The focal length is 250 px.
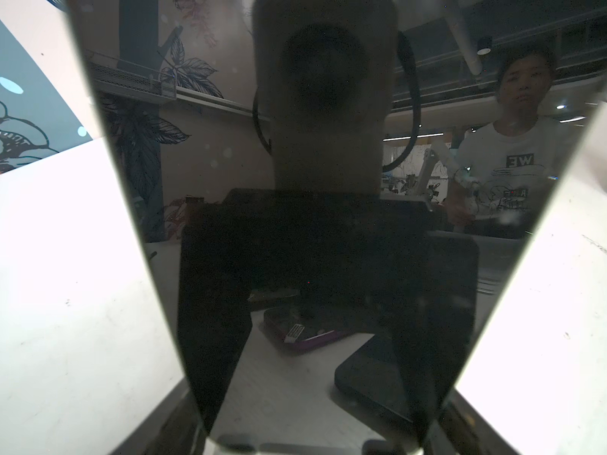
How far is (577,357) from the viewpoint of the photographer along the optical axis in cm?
14.6

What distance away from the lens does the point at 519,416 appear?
0.433 feet

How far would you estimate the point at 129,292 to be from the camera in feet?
0.586

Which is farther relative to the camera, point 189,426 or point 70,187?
point 70,187

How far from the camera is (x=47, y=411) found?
0.142 meters

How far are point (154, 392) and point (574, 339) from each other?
248mm

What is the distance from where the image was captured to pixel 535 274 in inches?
6.90

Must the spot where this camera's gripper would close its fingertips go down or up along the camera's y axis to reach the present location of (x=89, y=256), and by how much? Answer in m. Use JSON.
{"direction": "up", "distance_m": 0.028}

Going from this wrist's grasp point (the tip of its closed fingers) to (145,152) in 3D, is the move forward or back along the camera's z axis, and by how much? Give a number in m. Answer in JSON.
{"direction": "back", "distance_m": 0.054}

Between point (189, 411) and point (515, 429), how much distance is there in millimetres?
158

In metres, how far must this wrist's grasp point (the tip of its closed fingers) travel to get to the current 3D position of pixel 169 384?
0.099

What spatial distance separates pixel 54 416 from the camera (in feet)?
0.462

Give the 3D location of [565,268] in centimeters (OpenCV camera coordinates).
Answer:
(18.7, 2.7, 17.7)

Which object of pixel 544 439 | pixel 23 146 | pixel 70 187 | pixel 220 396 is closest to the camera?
pixel 220 396

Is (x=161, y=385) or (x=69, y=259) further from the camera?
(x=69, y=259)

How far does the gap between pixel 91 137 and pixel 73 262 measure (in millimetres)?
183

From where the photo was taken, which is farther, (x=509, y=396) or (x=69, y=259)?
(x=69, y=259)

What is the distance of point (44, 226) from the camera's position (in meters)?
0.213

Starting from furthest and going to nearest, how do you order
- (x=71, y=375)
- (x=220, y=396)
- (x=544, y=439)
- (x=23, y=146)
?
(x=23, y=146) > (x=71, y=375) > (x=544, y=439) > (x=220, y=396)

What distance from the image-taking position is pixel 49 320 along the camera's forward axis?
17.0cm

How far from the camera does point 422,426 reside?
71mm

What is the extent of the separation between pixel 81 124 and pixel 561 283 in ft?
1.533

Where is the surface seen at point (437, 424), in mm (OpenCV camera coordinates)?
(39, 54, 74)

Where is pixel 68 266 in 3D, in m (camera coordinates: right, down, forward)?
(-0.171, 0.027, 0.191)

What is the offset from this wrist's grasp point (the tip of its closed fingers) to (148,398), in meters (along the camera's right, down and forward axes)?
(-0.087, 0.039, 0.048)

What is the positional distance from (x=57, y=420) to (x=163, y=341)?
0.187 ft

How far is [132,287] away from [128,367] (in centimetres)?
5.0
